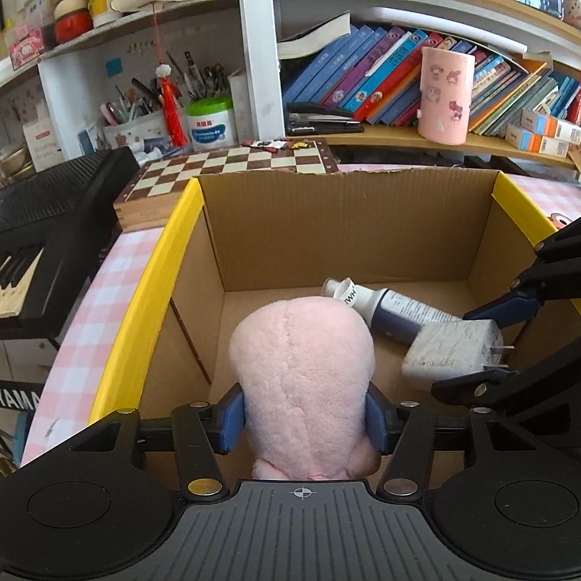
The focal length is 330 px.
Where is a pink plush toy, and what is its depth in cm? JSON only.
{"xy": [303, 380], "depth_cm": 12.3}
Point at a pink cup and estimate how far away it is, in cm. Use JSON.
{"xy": [444, 96], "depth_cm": 40.7}
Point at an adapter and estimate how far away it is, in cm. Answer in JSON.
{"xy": [455, 353], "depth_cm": 16.7}
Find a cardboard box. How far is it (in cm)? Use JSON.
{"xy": [348, 233], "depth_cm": 25.1}
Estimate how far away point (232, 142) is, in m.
0.524
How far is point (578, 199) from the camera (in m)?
0.438
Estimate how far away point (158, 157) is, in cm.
53.4
